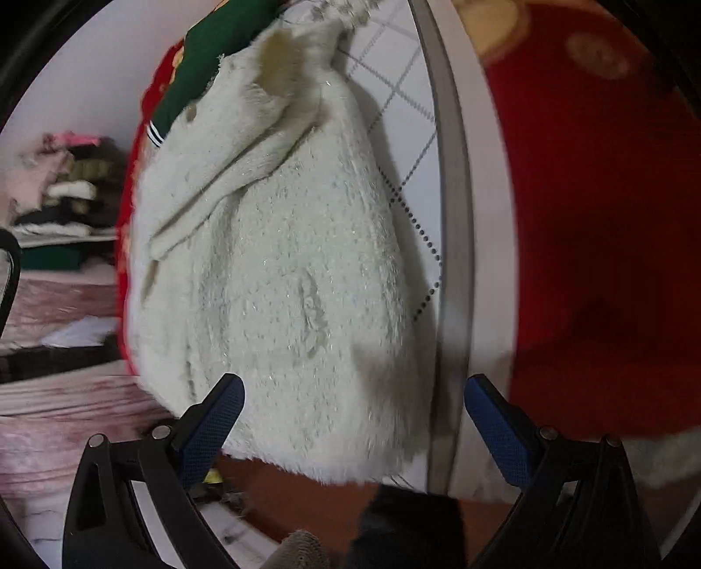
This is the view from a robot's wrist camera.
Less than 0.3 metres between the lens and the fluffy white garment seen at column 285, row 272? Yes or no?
yes
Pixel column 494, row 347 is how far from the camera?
The camera is 0.134 metres from pixel column 494, row 347.
